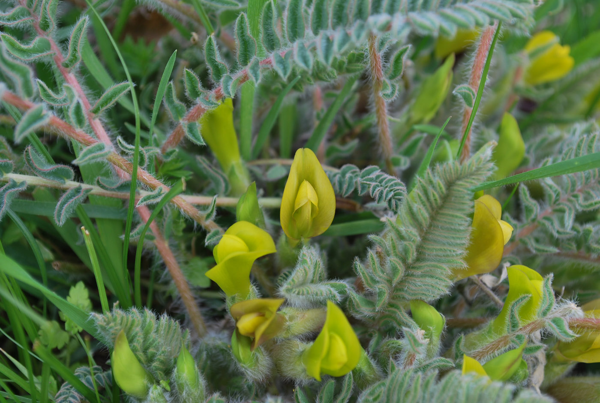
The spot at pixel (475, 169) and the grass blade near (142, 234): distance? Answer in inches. 2.9 inches
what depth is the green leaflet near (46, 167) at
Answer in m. 0.152 metres
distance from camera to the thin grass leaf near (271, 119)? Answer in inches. 7.0 inches
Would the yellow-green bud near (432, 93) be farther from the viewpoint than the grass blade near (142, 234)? yes
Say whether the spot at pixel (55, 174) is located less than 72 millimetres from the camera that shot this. no
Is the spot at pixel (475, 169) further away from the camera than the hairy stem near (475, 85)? no
